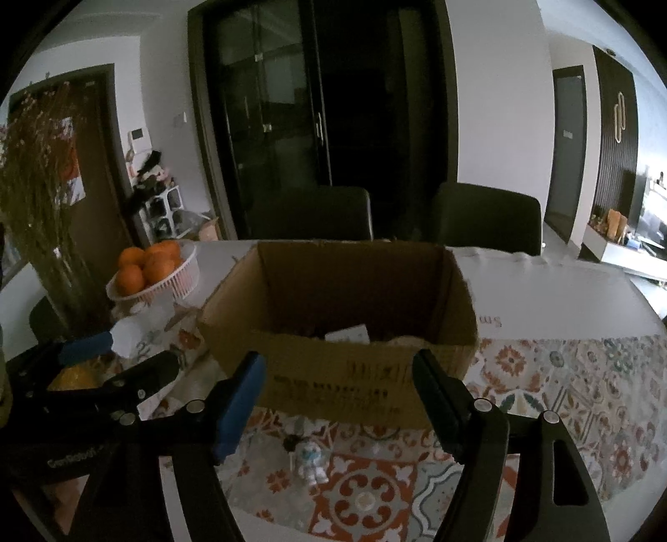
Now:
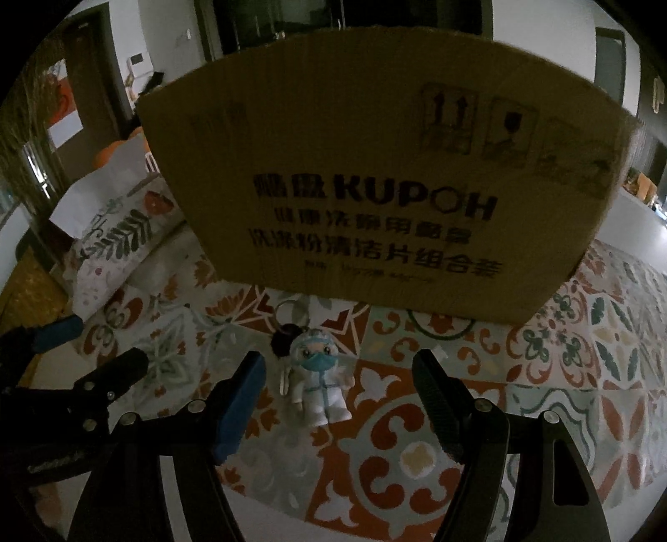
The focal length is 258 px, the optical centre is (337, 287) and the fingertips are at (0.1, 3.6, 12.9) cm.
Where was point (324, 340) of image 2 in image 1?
[312, 445]
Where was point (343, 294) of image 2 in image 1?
[323, 416]
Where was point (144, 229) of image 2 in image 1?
[182, 359]
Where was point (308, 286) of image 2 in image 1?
[302, 412]
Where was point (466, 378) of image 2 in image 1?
[392, 460]
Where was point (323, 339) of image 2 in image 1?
[312, 445]
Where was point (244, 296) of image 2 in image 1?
[263, 415]
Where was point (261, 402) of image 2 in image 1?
[280, 474]
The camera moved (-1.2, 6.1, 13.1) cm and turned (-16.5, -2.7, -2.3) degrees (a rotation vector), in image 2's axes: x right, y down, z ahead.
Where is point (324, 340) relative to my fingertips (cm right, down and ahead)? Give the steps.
In image 1: (312, 445)
Lens distortion: too large to triangulate
Depth by eye: about 12.9 cm
Right of the camera = (x - centre x) * depth / focal length = (324 - 337) * 12.9 / 258 = -0.7 cm
Down from the camera = (y - centre y) * depth / focal length = (340 - 287) * 12.9 / 258 = 2.7 cm
From the fingertips = (right, down, depth) - fingertips = (-0.7, 2.7, 12.9) - (0.1, 3.6, 12.9) = (-0.8, -0.9, 0.0) cm
Is that point where the fingertips would close? yes
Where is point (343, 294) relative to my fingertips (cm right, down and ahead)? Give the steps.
In image 1: (323, 416)
Lens distortion: too large to triangulate
Depth by eye: about 16.4 cm
Right of the camera = (x - centre x) * depth / focal length = (343 - 337) * 16.4 / 258 = 0.4 cm
Down from the camera = (y - centre y) * depth / focal length = (294 - 287) * 16.4 / 258 = 0.4 cm
From the fingertips = (right, down, depth) - fingertips = (0.4, 0.4, 16.4) - (0.1, 3.6, 12.9) = (0.3, -3.2, 3.5) cm
Is that point where the fingertips would close? no
